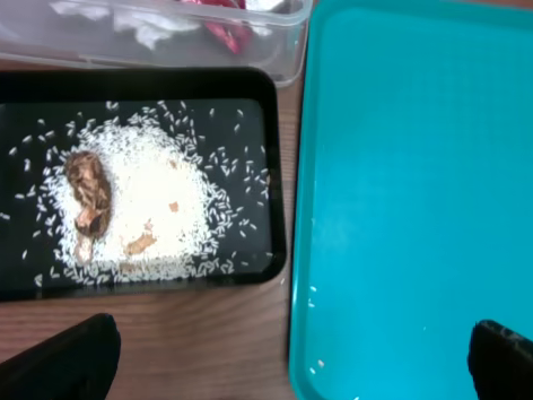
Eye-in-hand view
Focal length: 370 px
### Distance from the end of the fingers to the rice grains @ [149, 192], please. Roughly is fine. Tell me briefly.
The rice grains @ [149, 192] sits 27 cm from the gripper's fingertips.

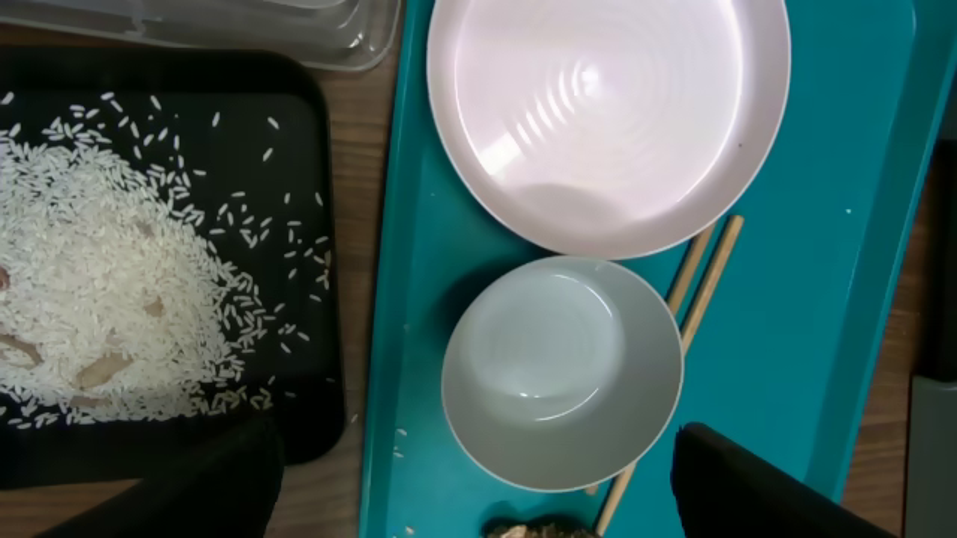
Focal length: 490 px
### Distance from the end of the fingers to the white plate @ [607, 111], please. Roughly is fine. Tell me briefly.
The white plate @ [607, 111] sits 21 cm from the gripper's fingertips.

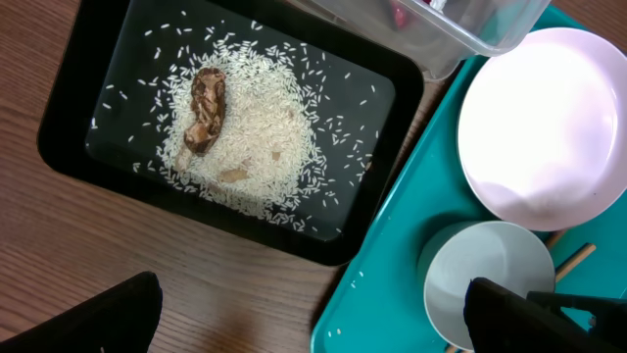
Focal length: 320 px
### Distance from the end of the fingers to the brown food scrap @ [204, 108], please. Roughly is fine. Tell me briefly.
The brown food scrap @ [204, 108] sits 21 cm from the gripper's fingertips.

